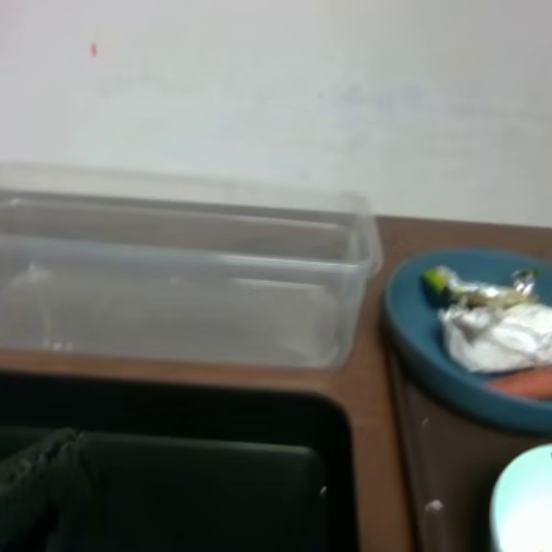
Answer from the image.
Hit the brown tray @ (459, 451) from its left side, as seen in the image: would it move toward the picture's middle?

no

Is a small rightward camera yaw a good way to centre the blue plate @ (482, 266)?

yes

